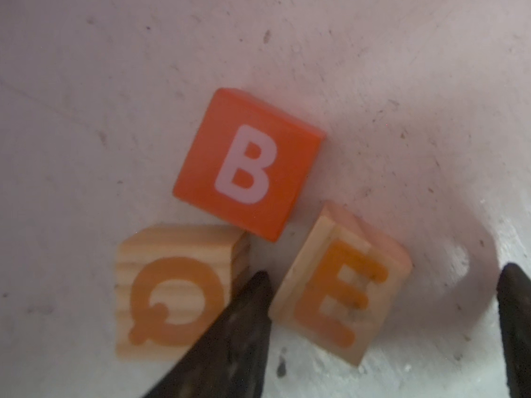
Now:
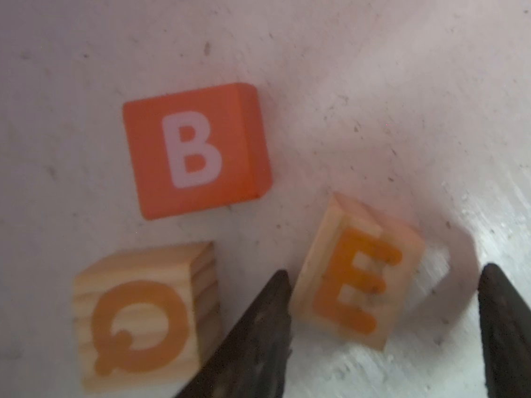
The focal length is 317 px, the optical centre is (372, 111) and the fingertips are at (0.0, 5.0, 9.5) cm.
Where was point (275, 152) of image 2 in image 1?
[320, 147]
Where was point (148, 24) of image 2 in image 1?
[212, 5]
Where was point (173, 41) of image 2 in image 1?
[234, 24]
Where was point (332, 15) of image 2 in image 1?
[392, 19]
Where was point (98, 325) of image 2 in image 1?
[137, 295]
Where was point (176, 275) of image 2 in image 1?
[218, 257]
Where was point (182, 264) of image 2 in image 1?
[225, 246]
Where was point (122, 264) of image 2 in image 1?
[167, 238]
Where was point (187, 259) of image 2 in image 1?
[229, 242]
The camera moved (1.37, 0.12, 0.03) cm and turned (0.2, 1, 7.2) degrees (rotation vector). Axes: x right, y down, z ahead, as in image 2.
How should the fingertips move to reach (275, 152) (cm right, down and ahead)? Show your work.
Same point in image 1: (320, 147)
Lens distortion: small
Without the rotation = (320, 147) rotated by (-0.2, -1, -7.2) degrees = (319, 155)
Shift in x = 319 - 275 = 44 px
Pixels from centre = 319 - 372 = -53 px
Depth = (focal length * move right - pixels from centre * move ahead) / shift = (317 * 1.37 - (-53) * 0.03) / 44 = (434.29 - (-1.59)) / 44 = 435.88 / 44 = 9.9 cm
Right of the camera = (x - centre x) * depth / focal length = (275 - 372) * 9.9 / 317 = -3.0 cm
Down from the camera = (y - centre y) * depth / focal length = (152 - 111) * 9.9 / 317 = 1.3 cm
Offset = (right, down, depth) - fingertips = (-3.0, 1.3, 9.9) - (0.0, 5.0, 9.5) = (-3.0, -3.7, 0.4) cm
Between the fingers? no
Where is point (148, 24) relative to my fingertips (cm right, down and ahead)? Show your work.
Same point in image 1: (212, 5)
Lens distortion: small
Without the rotation = (212, 5) rotated by (-0.2, -1, -7.2) degrees = (193, 27)
Shift in x = 193 - 148 = 45 px
Pixels from centre = 193 - 372 = -179 px
Depth = (focal length * move right - pixels from centre * move ahead) / shift = (317 * 1.37 - (-179) * 0.03) / 45 = (434.29 - (-5.37)) / 45 = 439.66 / 45 = 9.8 cm
Right of the camera: about -6.9 cm
Down from the camera: about -2.5 cm
Offset = (right, down, depth) - fingertips = (-6.9, -2.5, 9.8) - (0.0, 5.0, 9.5) = (-6.9, -7.5, 0.3) cm
Between the fingers? no
